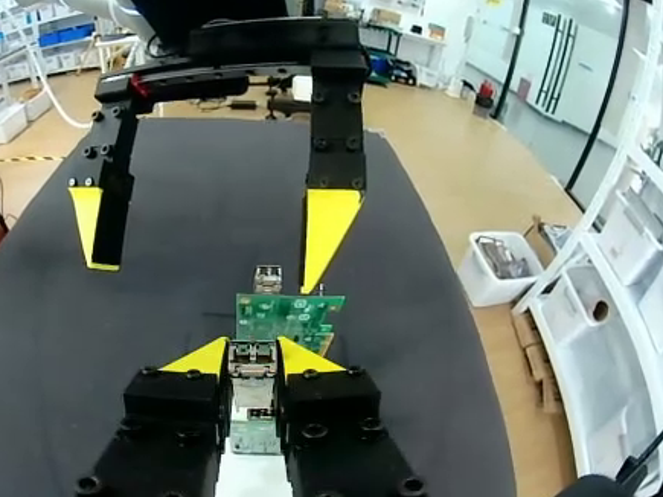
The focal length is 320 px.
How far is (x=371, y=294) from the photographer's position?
0.39 meters

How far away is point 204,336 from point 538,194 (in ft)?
9.55

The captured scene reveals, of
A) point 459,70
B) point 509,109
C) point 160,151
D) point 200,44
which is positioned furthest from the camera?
point 459,70

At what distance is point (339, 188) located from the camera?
0.11 meters

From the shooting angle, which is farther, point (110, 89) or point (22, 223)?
point (22, 223)

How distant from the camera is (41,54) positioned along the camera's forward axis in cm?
242.1

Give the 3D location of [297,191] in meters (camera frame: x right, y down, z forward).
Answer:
(-0.052, -0.090, 0.504)

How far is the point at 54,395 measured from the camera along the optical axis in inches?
7.98

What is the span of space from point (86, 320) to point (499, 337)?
150.6 cm

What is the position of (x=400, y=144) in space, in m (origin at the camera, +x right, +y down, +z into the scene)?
(0.556, -0.792, 2.385)

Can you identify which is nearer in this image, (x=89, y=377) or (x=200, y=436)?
(x=200, y=436)

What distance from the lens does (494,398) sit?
31.4 centimetres

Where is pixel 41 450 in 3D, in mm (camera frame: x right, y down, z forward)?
(-247, 201, 160)

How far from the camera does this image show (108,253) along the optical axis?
11.7 centimetres

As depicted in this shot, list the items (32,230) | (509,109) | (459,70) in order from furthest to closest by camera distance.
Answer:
(459,70), (509,109), (32,230)

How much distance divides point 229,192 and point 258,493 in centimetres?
40.6

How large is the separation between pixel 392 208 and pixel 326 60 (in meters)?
0.42

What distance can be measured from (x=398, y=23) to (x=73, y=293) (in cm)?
439.5

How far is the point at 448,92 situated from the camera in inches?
152.82

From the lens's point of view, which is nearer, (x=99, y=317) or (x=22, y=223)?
(x=99, y=317)

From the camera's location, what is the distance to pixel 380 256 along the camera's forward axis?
438mm

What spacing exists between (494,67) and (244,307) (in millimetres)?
4800

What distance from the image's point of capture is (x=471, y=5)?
318.5cm
